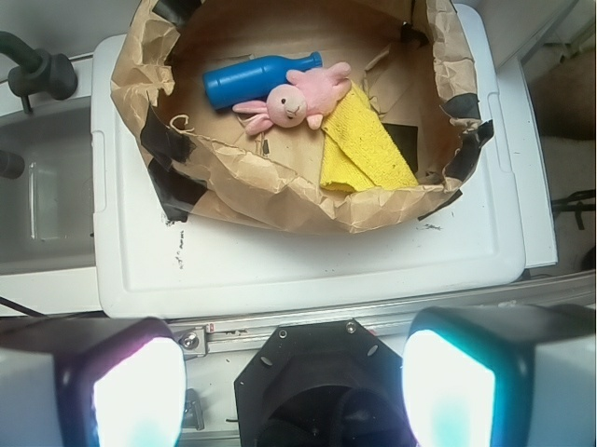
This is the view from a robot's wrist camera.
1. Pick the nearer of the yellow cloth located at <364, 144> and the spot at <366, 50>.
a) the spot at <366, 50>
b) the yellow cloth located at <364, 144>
b
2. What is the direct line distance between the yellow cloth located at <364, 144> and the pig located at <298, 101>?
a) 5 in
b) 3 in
b
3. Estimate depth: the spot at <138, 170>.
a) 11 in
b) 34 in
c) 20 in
a
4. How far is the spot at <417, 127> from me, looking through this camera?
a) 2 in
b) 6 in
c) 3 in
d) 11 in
d
